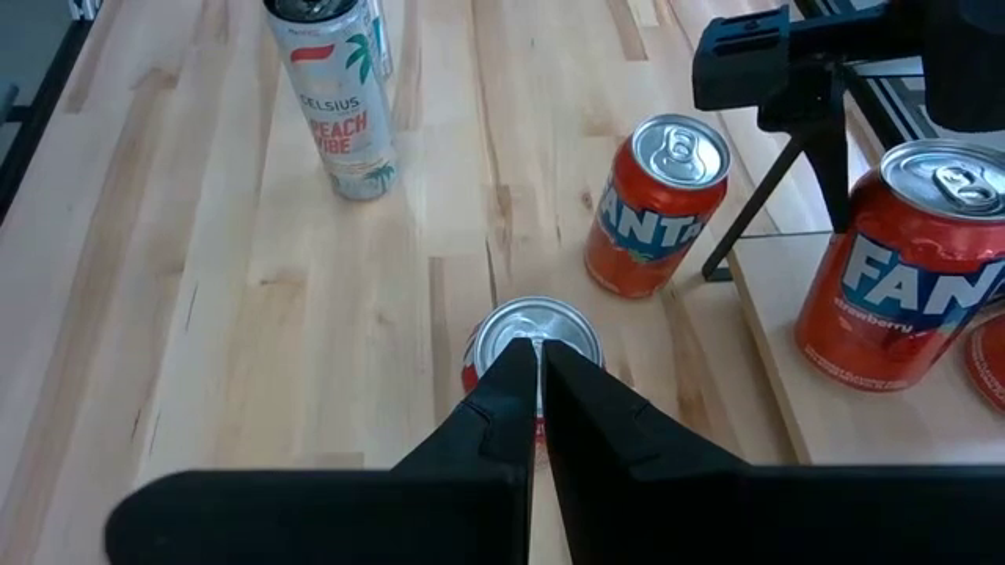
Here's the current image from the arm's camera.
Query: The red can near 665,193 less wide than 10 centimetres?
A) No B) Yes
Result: B) Yes
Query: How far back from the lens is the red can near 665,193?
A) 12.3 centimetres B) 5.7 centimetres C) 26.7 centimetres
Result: C) 26.7 centimetres
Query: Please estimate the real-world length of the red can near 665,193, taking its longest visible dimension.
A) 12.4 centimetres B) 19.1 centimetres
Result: A) 12.4 centimetres
